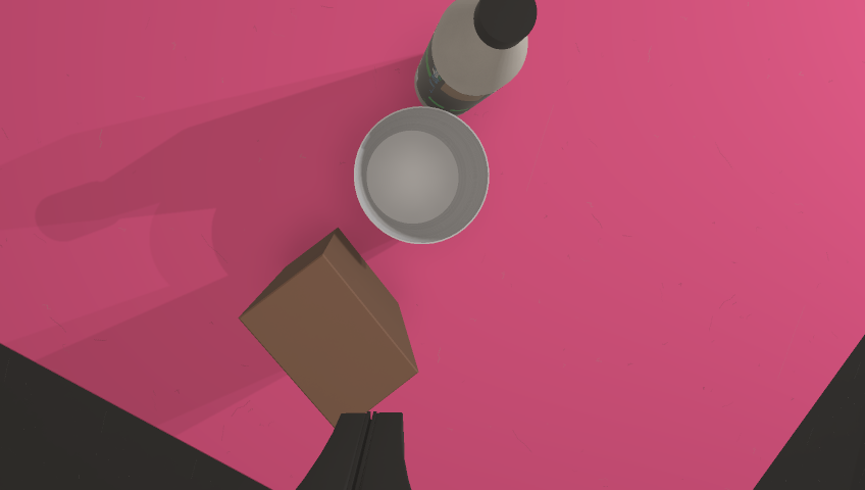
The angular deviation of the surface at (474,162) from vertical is 5°.
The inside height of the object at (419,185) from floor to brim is 70 millimetres.
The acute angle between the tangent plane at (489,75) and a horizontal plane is 66°.
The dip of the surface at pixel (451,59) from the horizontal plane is 66°.
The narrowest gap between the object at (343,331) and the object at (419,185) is 28 millimetres.
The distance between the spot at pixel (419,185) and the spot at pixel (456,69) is 146 millimetres.
